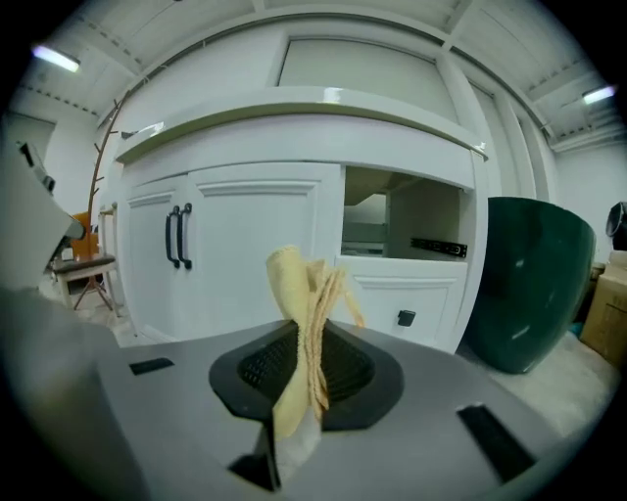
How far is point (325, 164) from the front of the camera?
0.702 feet

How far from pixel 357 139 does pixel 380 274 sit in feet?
0.751

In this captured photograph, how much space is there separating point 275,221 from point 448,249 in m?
0.400

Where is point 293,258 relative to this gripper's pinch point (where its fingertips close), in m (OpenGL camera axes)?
(-0.008, 0.045, -0.004)

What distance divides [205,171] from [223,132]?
0.273ft

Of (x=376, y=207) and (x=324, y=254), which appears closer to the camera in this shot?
(x=324, y=254)

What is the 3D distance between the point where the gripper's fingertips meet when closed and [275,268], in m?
0.043

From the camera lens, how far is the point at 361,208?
2.269ft

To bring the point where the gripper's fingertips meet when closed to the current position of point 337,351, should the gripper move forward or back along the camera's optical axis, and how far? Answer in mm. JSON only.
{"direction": "back", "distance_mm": 28}

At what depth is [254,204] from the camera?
22.9 cm

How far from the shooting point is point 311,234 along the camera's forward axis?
22.9 cm

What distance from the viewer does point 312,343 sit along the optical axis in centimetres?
9.3

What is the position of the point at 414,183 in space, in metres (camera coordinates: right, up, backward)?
(0.357, 0.227, -0.434)

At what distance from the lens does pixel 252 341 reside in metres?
0.068

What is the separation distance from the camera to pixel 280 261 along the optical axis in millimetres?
110

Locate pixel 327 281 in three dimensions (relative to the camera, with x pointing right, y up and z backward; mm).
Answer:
(10, -23, -99)

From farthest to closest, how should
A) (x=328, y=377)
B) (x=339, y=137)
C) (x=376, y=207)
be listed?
1. (x=376, y=207)
2. (x=339, y=137)
3. (x=328, y=377)

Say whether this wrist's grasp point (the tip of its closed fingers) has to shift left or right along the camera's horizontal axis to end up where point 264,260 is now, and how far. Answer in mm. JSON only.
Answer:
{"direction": "left", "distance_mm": 75}

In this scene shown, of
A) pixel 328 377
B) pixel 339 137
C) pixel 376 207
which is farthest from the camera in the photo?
pixel 376 207

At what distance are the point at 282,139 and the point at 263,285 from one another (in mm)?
250

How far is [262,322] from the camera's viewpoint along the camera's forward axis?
0.820ft

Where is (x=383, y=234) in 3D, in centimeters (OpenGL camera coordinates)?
(32.8, 6.4, -64.9)

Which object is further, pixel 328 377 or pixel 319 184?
pixel 319 184

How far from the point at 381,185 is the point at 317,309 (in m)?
0.330

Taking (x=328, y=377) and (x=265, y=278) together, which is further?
(x=265, y=278)

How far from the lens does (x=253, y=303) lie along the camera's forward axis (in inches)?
9.72
